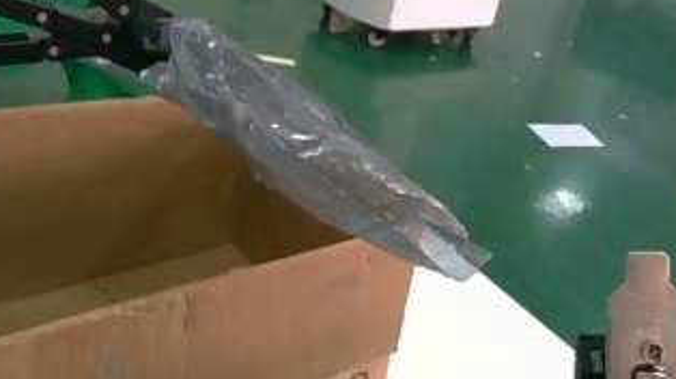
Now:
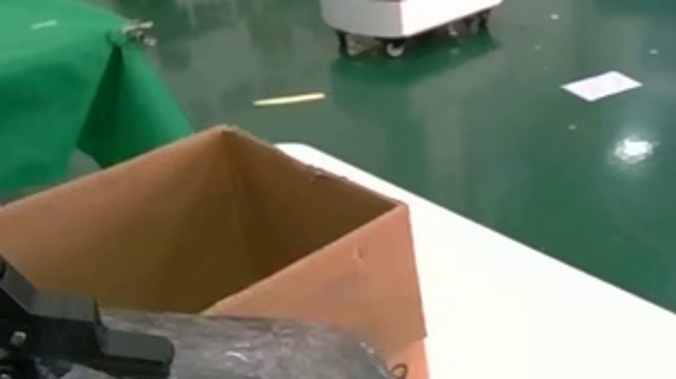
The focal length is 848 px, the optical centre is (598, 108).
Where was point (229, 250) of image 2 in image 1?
[213, 209]
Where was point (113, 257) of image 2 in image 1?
[105, 185]
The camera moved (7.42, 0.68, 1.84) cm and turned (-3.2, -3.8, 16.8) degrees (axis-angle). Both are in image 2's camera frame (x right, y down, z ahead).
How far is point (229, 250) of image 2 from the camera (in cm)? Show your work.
Same point in image 1: (213, 209)
Lens distortion: small
Without the rotation = (213, 209) rotated by (3.2, 3.8, -16.8) degrees = (318, 255)
Disparity in x = 318 − 229 = 89 px
Pixels from centre = 318 − 598 = -280 px
Depth = (focal length × move right − pixels from centre × move ahead) / disparity = (848 × 7.42 − (-280) × 1.84) / 89 = (6292.16 − (-515.2)) / 89 = 6807.36 / 89 = 76.5 cm
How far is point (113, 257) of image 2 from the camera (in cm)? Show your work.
Same point in image 1: (105, 185)
Lens distortion: too large to triangulate
Depth by eye ≈ 67.9 cm
